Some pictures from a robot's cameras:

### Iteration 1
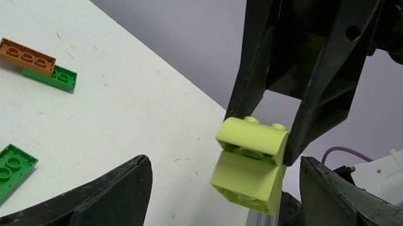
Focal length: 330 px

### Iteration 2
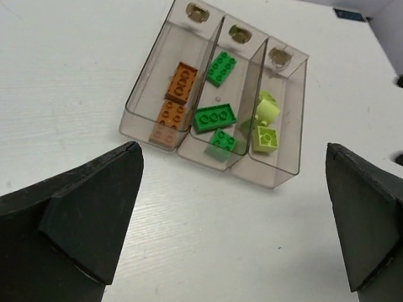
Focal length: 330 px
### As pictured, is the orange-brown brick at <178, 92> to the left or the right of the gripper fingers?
Left

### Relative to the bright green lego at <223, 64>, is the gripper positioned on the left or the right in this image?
Right

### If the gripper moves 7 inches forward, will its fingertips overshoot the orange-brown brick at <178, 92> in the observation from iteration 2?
Nope

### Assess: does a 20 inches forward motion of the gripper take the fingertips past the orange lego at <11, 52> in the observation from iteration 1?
Yep

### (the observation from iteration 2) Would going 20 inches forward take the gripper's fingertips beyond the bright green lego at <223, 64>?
Yep

